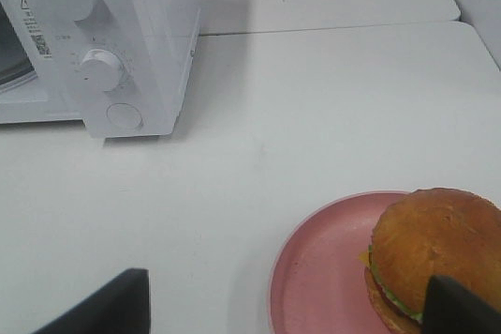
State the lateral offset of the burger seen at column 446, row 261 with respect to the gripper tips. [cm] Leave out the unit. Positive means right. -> +10.2
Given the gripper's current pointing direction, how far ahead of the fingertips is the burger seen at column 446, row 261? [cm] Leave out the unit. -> 16.0
